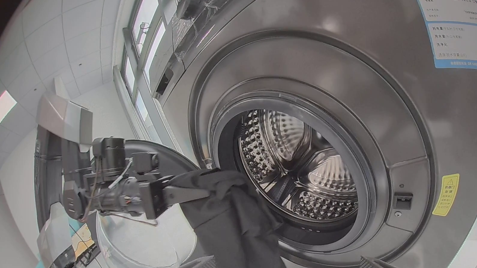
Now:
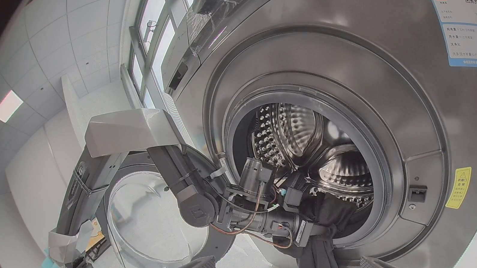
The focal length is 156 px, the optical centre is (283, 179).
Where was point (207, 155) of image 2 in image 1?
[193, 160]
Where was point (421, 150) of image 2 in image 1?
[406, 157]
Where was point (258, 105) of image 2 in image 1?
[241, 111]
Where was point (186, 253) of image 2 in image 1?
[173, 260]
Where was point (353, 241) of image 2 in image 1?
[341, 247]
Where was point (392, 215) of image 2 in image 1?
[378, 222]
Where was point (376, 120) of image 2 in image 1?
[358, 127]
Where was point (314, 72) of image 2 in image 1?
[295, 78]
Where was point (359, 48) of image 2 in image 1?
[339, 51]
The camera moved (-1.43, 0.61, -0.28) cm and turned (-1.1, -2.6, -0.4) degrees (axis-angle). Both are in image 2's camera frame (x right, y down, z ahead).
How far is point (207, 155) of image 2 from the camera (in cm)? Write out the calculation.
In image 1: (193, 160)
Lens distortion: too large to triangulate
Depth by eye ≈ 38.6 cm
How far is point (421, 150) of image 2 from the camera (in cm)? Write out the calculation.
In image 1: (406, 157)
Lens distortion: too large to triangulate
Depth by eye ≈ 12.6 cm
